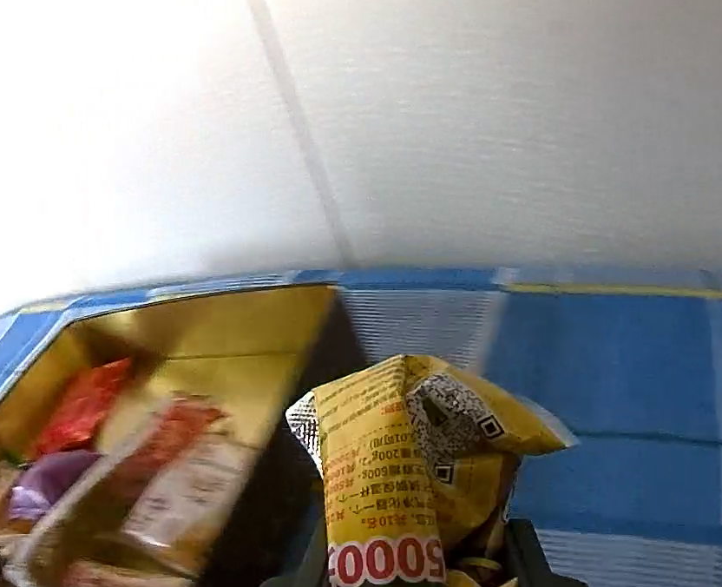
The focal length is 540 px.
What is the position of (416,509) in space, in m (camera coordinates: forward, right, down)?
(0.095, 0.010, 0.041)

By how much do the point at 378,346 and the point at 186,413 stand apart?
12.6cm

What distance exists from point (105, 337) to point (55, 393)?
65 mm

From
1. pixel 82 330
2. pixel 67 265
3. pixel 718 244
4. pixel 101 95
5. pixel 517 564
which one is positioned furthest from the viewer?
pixel 67 265

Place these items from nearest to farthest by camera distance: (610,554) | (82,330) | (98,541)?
(610,554) → (98,541) → (82,330)

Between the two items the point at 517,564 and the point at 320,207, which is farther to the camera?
the point at 320,207

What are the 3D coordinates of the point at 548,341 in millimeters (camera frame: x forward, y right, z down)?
(284, 105, 25)

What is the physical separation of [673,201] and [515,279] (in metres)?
0.125

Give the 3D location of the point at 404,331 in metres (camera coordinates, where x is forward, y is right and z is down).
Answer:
(0.334, 0.027, 0.024)

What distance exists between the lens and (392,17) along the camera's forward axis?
0.322 m

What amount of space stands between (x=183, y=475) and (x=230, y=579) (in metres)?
0.083

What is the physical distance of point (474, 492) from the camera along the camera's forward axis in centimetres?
10.4

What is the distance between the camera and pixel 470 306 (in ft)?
1.091

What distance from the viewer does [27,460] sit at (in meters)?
0.347

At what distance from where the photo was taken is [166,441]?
28.4 cm

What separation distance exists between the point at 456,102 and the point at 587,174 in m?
0.100

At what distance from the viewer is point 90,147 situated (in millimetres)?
498

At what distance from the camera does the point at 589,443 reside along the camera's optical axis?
220 mm

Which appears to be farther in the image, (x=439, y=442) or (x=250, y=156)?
(x=250, y=156)

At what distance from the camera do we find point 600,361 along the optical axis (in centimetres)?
25.9

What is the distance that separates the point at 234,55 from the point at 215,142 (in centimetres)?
8.4

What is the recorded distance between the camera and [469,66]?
322 mm
